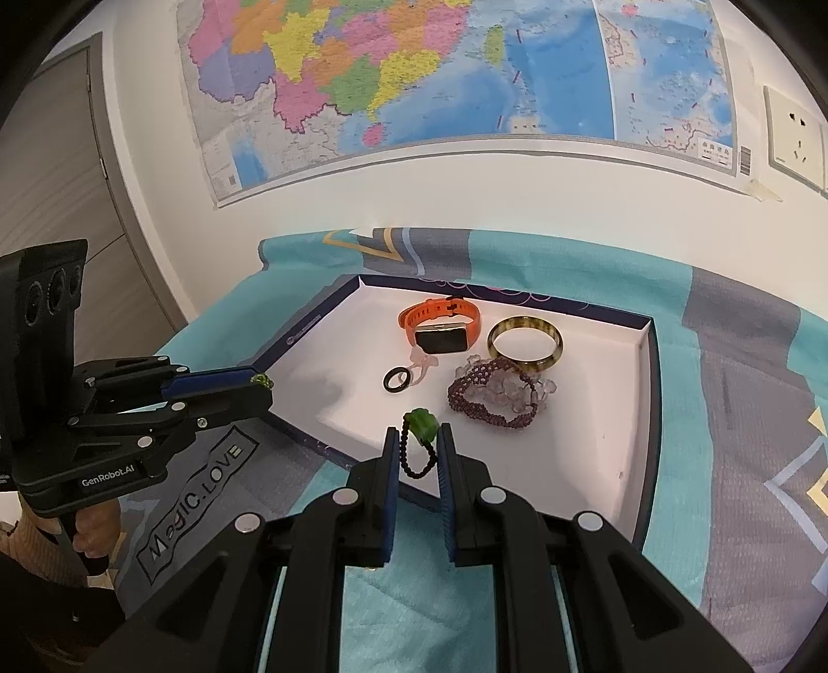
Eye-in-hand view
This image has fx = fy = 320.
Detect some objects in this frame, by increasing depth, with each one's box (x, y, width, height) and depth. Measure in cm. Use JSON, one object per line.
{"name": "white shallow box", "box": [256, 276, 404, 270], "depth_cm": 16.9}
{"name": "dark red beaded bracelet", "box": [448, 357, 90, 72], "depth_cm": 21.7}
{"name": "orange smartwatch", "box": [398, 297, 83, 57], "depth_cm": 24.8}
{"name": "pink hair tie", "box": [398, 345, 41, 41], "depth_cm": 24.8}
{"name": "yellow brown bangle", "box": [487, 316, 77, 56], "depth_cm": 25.9}

